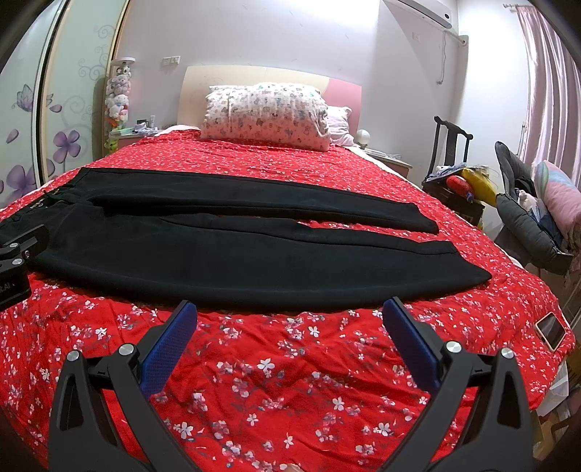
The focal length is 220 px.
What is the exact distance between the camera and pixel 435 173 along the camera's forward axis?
1.471 metres

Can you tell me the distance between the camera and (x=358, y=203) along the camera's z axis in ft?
1.560

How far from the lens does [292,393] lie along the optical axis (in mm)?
121

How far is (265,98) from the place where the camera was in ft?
3.348

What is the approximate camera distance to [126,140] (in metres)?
1.320

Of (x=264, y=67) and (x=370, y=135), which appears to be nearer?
(x=264, y=67)

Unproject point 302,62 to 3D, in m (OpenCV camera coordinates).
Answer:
(0.099, -1.474, 1.486)

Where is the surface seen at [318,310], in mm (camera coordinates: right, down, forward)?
(24, 65, 189)

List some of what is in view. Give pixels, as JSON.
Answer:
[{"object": "phone", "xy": [551, 330]}, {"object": "padded seat", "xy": [527, 218]}]

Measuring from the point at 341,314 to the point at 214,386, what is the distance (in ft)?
0.395

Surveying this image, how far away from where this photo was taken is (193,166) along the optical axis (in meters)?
0.630

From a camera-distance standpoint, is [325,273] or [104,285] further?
[325,273]

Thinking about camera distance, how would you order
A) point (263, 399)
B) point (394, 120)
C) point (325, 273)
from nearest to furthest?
point (263, 399)
point (325, 273)
point (394, 120)

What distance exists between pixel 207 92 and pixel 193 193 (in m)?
1.581

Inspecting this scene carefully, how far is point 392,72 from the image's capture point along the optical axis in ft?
5.066

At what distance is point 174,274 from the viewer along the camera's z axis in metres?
0.208

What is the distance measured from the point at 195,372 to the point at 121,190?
37.2cm

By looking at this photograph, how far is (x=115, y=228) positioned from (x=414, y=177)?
7.974ft
